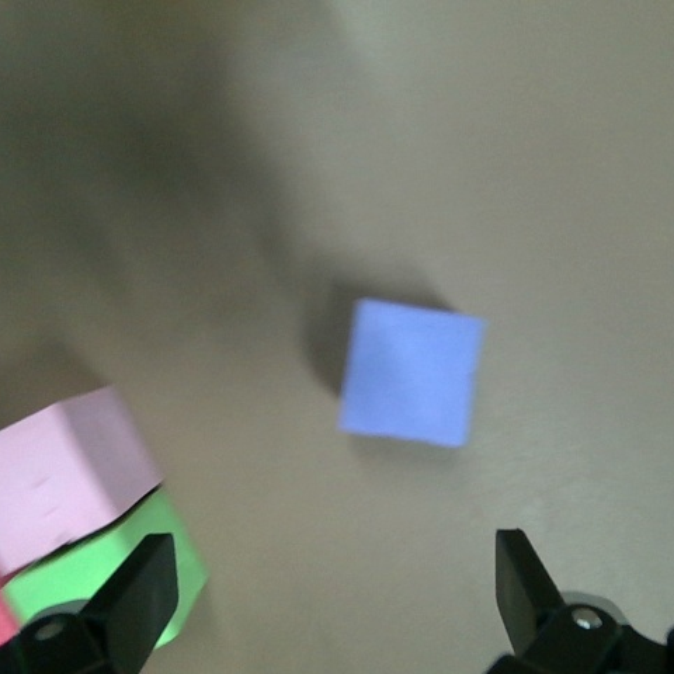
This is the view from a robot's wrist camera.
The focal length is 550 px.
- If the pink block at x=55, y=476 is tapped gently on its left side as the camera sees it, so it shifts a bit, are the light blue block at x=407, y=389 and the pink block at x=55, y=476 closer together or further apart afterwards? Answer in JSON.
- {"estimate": "closer together"}
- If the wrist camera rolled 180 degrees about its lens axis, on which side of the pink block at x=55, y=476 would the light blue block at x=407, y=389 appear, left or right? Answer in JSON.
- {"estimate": "left"}
